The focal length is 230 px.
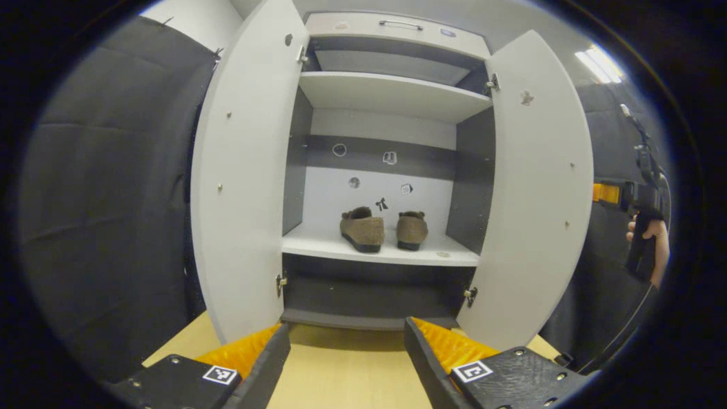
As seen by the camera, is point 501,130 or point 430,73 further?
point 430,73

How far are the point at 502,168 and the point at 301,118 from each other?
55.2 cm

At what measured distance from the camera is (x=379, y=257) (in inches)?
18.81

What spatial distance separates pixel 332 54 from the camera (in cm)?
54.9

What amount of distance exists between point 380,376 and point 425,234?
1.540ft

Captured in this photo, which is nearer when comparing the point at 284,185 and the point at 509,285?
the point at 509,285

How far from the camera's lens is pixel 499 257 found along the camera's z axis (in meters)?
0.424

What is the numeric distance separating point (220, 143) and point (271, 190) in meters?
0.192

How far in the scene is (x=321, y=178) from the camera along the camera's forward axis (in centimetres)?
72.3

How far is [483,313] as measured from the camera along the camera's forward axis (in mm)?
421

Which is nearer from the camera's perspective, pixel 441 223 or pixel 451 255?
pixel 451 255

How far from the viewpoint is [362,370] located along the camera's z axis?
449mm

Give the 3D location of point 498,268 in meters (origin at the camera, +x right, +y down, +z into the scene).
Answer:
(0.314, 0.159, 0.417)

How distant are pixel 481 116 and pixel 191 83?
1354 mm

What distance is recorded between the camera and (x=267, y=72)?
28.1cm

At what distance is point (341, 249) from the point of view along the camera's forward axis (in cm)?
49.5

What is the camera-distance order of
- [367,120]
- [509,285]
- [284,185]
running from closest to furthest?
[509,285], [284,185], [367,120]

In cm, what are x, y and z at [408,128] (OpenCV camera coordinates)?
(16.1, -29.8, 71.2)

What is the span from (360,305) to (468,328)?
0.340 m

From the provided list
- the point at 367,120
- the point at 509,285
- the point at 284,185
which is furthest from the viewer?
the point at 367,120

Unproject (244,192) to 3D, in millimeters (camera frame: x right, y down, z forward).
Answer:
(-173, -23, 287)

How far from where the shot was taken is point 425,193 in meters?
0.739

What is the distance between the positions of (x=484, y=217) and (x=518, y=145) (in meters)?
0.238
